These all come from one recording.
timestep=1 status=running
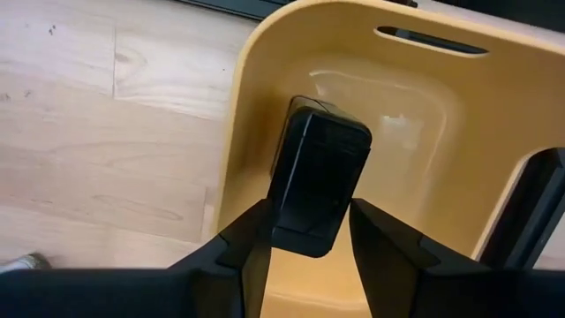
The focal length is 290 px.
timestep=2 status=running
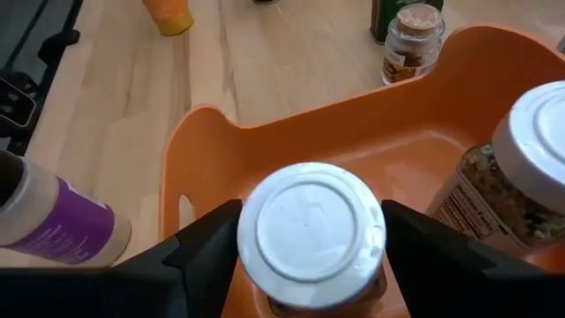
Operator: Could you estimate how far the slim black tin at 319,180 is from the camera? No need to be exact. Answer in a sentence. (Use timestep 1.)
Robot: The distance between the camera and the slim black tin at 319,180 comes out to 4 inches.
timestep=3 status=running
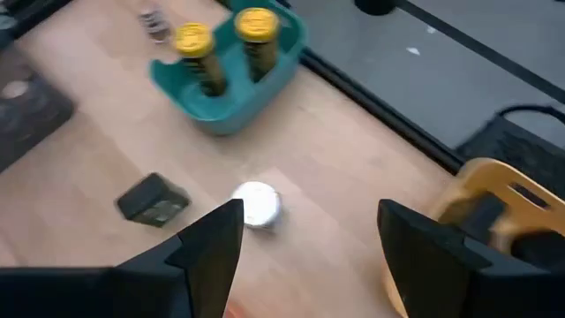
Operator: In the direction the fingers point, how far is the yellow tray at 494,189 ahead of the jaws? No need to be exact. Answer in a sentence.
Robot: The approach depth from the fingertips to the yellow tray at 494,189 is about 7 inches.
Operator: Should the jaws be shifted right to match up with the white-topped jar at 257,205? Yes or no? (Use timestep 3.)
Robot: No
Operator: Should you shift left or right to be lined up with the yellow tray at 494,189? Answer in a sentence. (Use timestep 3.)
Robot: Aligning the TCP with the yellow tray at 494,189 requires a shift to the right.
